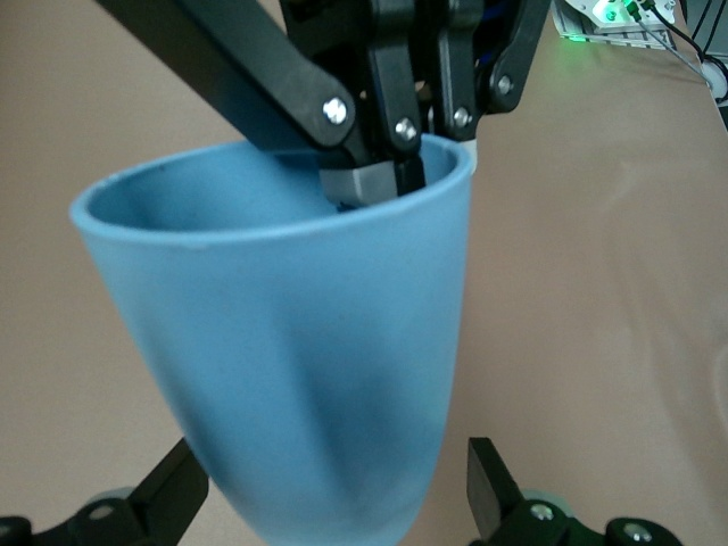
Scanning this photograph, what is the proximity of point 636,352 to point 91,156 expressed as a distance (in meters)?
0.698

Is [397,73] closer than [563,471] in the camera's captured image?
Yes

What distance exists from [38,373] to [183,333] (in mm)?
459

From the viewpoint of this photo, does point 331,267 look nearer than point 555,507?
Yes

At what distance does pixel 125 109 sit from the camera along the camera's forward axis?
1.774ft

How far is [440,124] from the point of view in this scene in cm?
11.1

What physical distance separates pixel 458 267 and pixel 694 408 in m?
0.598

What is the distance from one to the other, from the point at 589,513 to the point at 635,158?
501 mm

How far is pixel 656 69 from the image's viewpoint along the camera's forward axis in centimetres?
73.7

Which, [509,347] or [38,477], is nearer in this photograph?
[38,477]

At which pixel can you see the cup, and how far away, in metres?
[307,363], 0.080 metres

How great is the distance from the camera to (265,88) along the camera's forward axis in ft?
0.269

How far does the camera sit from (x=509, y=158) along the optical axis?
616 mm

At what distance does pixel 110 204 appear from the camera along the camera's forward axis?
0.302 feet

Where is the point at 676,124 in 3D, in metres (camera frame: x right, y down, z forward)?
(0.495, -0.246, 0.700)

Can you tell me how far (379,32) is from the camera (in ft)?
0.306

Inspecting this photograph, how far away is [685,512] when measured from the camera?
1.582ft

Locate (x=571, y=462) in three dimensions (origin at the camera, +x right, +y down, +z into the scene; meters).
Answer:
(0.224, 0.203, 0.481)
